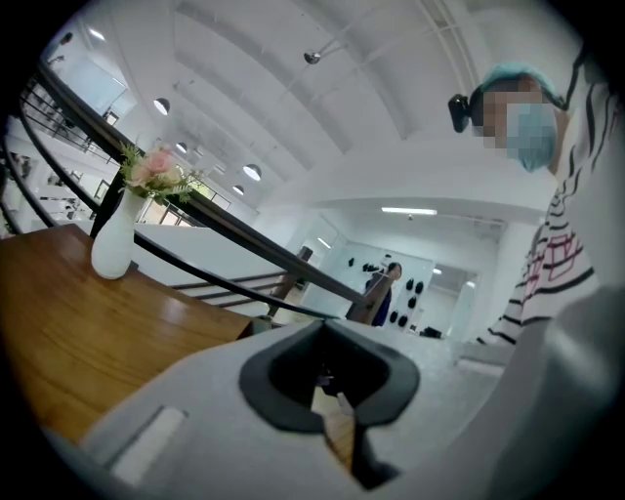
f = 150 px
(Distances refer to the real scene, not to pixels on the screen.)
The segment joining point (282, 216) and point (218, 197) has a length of 4.13 m.
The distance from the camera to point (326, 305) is 4.10 m.
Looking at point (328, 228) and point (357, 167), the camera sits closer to point (357, 167).
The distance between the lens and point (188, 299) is 0.40 m.
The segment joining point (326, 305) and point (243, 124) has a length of 6.13 m.
